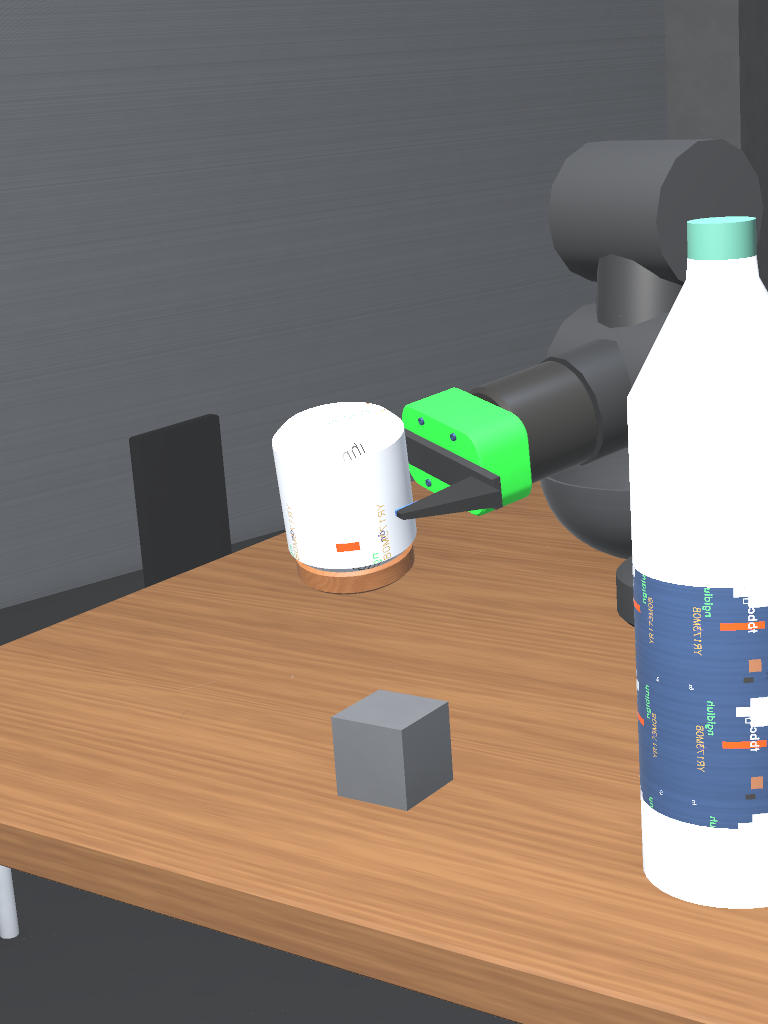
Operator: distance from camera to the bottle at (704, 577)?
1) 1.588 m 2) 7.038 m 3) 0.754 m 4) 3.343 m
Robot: 3
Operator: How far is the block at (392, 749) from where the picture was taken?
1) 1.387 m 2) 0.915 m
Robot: 2
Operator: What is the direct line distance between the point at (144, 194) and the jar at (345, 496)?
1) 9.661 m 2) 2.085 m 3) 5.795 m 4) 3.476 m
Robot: 4
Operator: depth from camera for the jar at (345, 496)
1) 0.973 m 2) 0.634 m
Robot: 1
